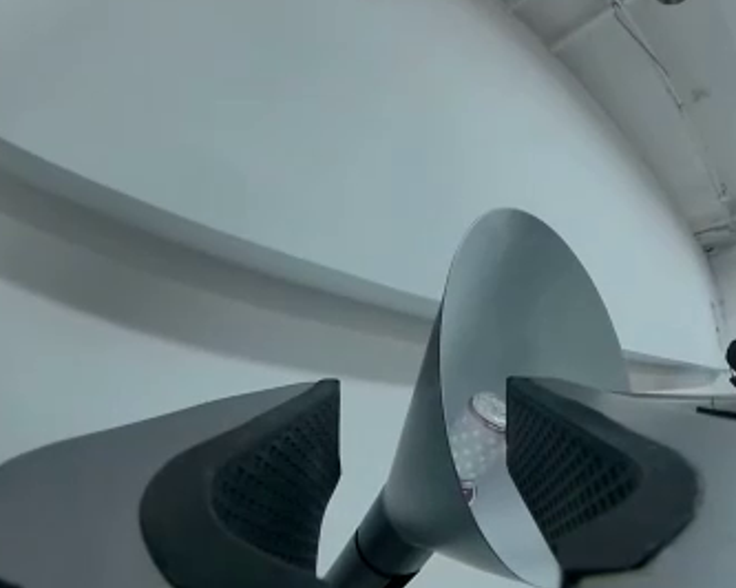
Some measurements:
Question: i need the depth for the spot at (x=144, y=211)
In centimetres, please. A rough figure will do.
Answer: ~43 centimetres.

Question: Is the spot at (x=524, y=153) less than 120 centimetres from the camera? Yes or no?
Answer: Yes.

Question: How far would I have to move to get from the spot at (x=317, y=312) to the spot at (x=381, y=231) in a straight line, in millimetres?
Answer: ~210 millimetres.

